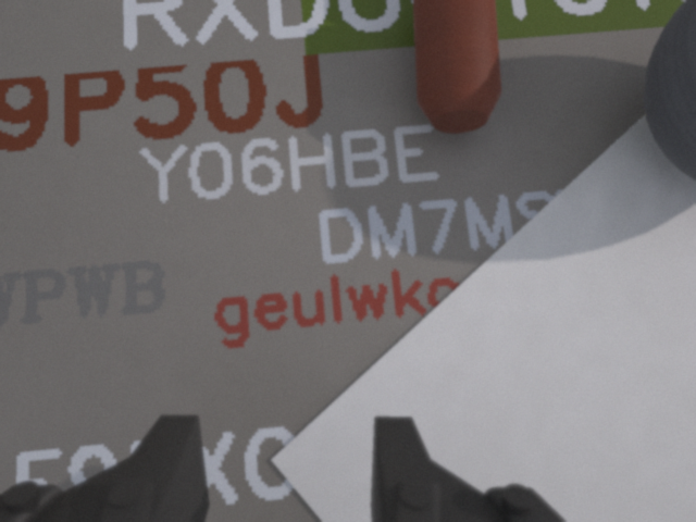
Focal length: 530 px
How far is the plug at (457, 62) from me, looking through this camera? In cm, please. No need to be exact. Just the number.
13
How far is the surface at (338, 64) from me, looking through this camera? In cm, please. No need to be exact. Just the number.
15
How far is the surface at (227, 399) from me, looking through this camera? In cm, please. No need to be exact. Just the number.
14
